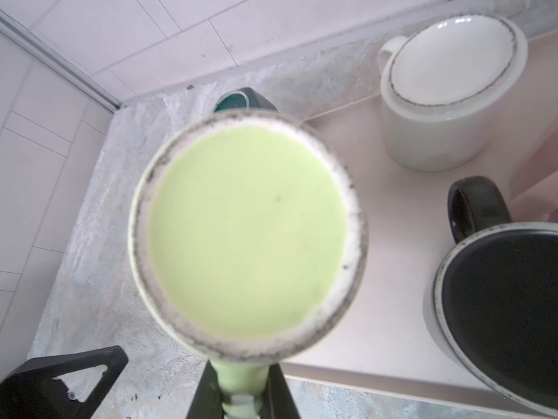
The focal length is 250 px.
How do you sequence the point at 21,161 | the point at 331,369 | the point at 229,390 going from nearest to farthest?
the point at 229,390 → the point at 331,369 → the point at 21,161

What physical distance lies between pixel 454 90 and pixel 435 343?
18.1 cm

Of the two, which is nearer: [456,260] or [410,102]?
[456,260]

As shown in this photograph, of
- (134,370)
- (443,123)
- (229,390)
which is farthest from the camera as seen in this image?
(134,370)

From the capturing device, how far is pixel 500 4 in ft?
1.019

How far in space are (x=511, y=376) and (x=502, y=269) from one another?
0.046 metres

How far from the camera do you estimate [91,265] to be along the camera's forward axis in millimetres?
471

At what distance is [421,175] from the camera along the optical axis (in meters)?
0.269

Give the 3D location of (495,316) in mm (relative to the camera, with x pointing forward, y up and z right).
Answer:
(140, -50, 106)

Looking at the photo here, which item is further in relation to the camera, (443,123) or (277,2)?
(277,2)

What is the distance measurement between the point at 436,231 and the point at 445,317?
119 mm

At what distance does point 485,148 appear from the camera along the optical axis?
0.837ft

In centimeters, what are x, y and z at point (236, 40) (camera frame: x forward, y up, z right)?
(40.0, 24.9, -7.0)

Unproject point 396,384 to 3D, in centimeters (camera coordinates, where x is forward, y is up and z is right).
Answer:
(22.3, -13.8, 9.7)

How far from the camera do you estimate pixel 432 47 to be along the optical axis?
20.8 centimetres

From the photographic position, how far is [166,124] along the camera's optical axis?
20.17 inches

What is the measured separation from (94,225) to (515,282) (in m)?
0.649

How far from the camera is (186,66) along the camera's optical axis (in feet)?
1.521

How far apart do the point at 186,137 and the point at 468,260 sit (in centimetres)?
15.8

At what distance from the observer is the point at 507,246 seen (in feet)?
0.475

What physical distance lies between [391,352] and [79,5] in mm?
637

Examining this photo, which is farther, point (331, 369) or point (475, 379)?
point (331, 369)

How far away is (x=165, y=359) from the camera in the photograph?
32.5 cm
